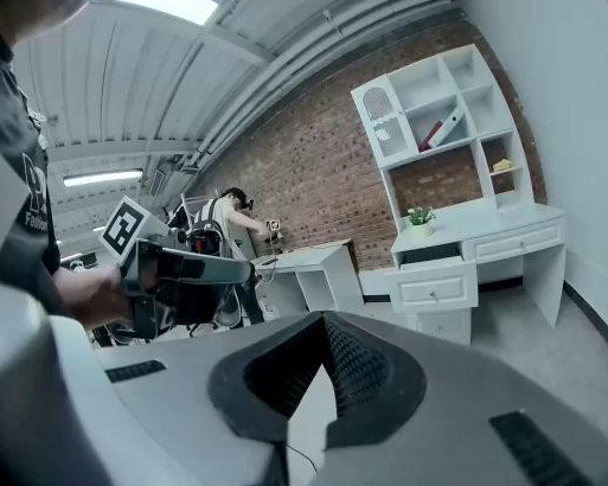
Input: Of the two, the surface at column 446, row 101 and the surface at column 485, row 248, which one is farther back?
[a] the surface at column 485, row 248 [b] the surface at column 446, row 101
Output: b
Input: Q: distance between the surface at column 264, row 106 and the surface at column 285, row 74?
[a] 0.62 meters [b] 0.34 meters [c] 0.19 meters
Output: a
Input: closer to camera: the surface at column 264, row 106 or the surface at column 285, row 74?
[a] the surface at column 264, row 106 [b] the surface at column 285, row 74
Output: b
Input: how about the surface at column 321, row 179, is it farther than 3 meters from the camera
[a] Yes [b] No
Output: b
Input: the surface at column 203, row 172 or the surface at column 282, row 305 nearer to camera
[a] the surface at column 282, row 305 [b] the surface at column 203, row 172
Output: a
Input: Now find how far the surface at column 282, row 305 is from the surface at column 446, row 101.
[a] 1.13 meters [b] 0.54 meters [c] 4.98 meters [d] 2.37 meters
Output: d
